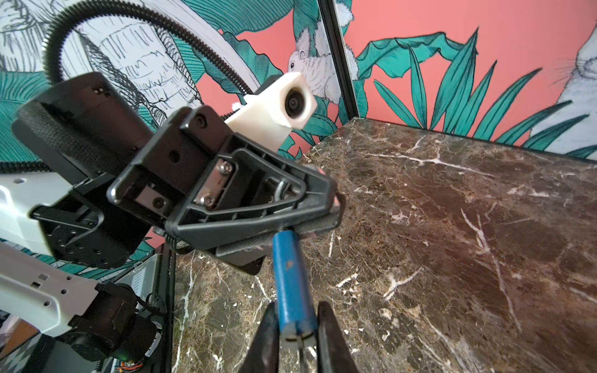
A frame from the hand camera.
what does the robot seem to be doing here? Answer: passing an object between two grippers
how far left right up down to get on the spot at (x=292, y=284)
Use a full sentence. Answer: To face the spot at (x=292, y=284) head-on, the hand should translate 0.0 cm left and 2.4 cm up.
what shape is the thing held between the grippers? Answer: roughly cylindrical
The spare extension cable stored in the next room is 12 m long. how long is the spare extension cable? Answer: The spare extension cable is 12 m long.
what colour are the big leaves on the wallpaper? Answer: teal green
